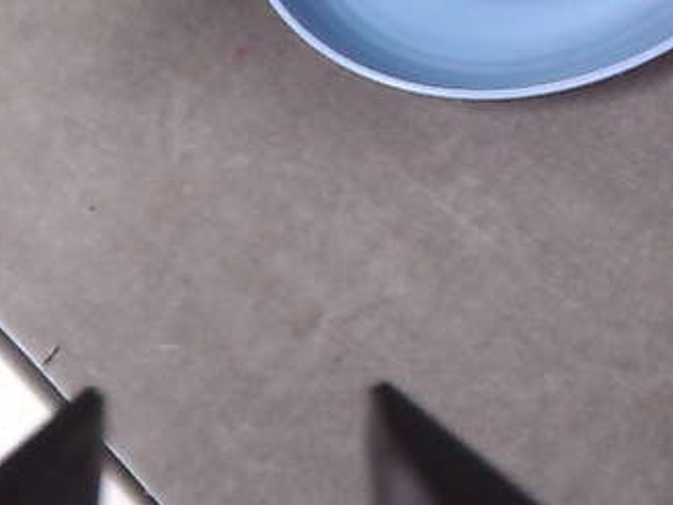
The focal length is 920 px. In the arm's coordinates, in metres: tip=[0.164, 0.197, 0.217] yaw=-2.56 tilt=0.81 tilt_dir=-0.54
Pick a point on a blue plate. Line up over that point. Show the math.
Blue plate: at (581, 17)
Where the gripper would land: (485, 483)
Offset right in the image ≈ 0.046 m
Offset up in the image ≈ 0.152 m
Image right, in the arm's axes = (cos(yaw), sin(yaw)) = (cos(-2.56), sin(-2.56)) = (-0.836, -0.549)
Image up, in the arm's axes = (-sin(yaw), cos(yaw)) = (0.549, -0.836)
Move = offset right × image right + offset up × image up = 0.046 × (-0.836, -0.549) + 0.152 × (0.549, -0.836) = (0.045, -0.152) m
Target = tip + move = (0.164, 0.197) + (0.045, -0.152) = (0.209, 0.045) m
Length of the move = √(0.045² + (-0.152)²) = 0.159 m
Lined up already (within 0.02 m)? 0.159 ≥ 0.02, so no
